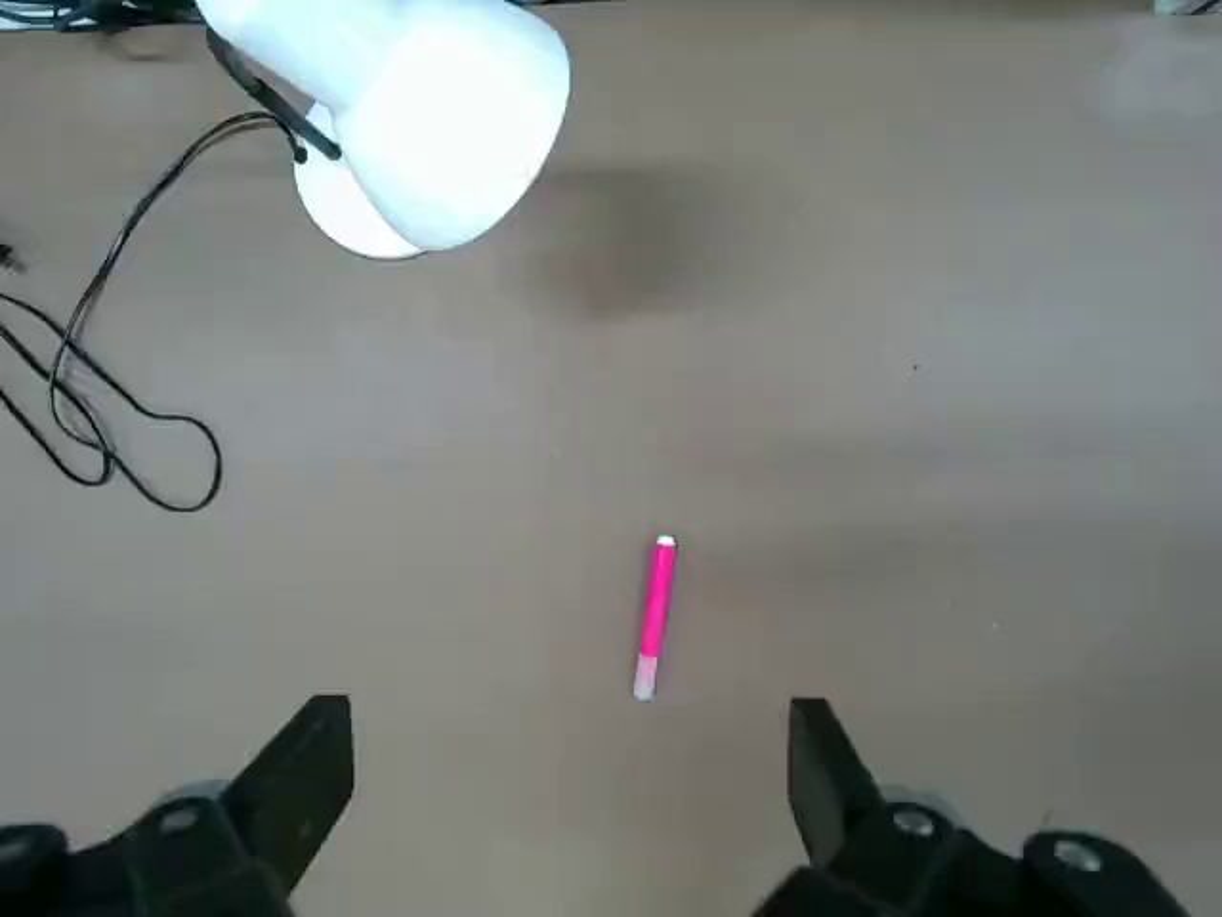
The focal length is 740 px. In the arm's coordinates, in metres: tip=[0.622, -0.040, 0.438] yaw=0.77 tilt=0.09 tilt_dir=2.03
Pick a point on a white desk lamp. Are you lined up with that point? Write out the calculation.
White desk lamp: pixel (411, 115)
Going straight down, the gripper lands at: (598, 512)
Gap right in the picture: about -0.069 m
Gap up in the picture: about 0.185 m
Picture right, in the arm's axes = (cos(yaw), sin(yaw)) = (cos(0.77), sin(0.77)) = (0.718, 0.696)
Picture up, in the arm's axes = (-sin(yaw), cos(yaw)) = (-0.696, 0.718)
Move = gap right * picture right + gap up * picture up = -0.069 * (0.718, 0.696) + 0.185 * (-0.696, 0.718) = (-0.178, 0.085) m
Goal = tip + move = (0.622, -0.040) + (-0.178, 0.085) = (0.444, 0.045) m
Length of the move = sqrt((-0.178)^2 + 0.085^2) = 0.197 m
Lined up (within 0.02 m)? 0.197 >= 0.02, so no
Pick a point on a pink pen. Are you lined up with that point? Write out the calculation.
Pink pen: pixel (653, 616)
Going straight down, the gripper lands at: (598, 512)
Gap right in the picture: about 0.044 m
Gap up in the picture: about -0.083 m
Picture right, in the arm's axes = (cos(yaw), sin(yaw)) = (cos(0.77), sin(0.77)) = (0.718, 0.696)
Picture up, in the arm's axes = (-sin(yaw), cos(yaw)) = (-0.696, 0.718)
Move = gap right * picture right + gap up * picture up = 0.044 * (0.718, 0.696) + (-0.083) * (-0.696, 0.718) = (0.089, -0.029) m
Goal = tip + move = (0.622, -0.040) + (0.089, -0.029) = (0.711, -0.069) m
Length of the move = sqrt(0.089^2 + (-0.029)^2) = 0.094 m
Lined up (within 0.02 m)? 0.094 >= 0.02, so no
